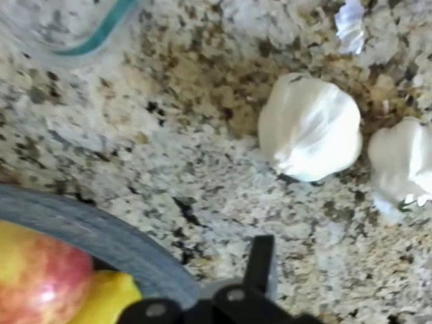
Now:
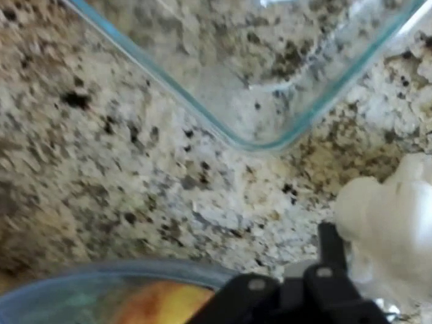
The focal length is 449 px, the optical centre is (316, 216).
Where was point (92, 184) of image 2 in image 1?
out of view
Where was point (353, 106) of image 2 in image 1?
[217, 7]
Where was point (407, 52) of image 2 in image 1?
out of view
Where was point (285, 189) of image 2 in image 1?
[149, 108]
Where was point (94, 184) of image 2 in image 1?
out of view
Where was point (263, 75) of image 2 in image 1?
out of view
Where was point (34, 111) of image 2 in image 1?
out of view
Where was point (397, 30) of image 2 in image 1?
out of view
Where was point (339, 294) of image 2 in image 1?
on the gripper
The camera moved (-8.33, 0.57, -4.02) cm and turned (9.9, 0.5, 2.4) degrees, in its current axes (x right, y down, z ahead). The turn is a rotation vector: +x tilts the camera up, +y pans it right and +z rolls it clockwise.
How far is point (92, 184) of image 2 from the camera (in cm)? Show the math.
Match in image 1: out of view, so can't triangulate
Estimated depth ≈ 32.3 cm
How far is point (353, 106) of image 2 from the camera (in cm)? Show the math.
Match in image 1: (217, 7)
Lens distortion: small
With the camera's turn undone = (217, 7) rotated by (-9.9, -0.5, -2.4) degrees = (212, 99)
Disparity in x = 212 - 353 = -141 px
Pixels from centre = 212 - 316 = -104 px
Depth = (focal length · move right - pixels from centre · move ahead) / disparity = (449 · (-8.33) - (-104) · (-4.02)) / (-141) = (-3740.17 - 418.08) / (-141) = -4158.25 / (-141) = 29.5 cm
